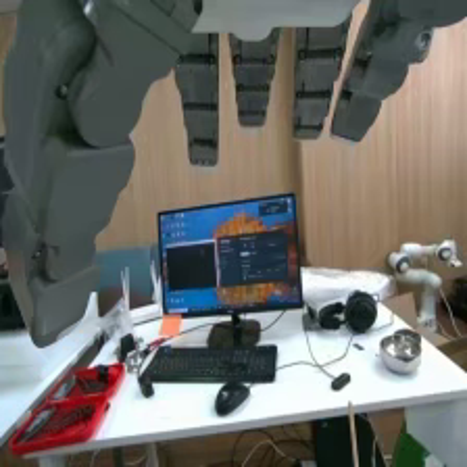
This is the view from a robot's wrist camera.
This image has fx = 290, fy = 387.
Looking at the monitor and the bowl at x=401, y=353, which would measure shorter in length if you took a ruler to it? the bowl
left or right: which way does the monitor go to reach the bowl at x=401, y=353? right
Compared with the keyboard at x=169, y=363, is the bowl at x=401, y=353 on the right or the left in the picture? right
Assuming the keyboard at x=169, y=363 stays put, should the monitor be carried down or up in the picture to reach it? down
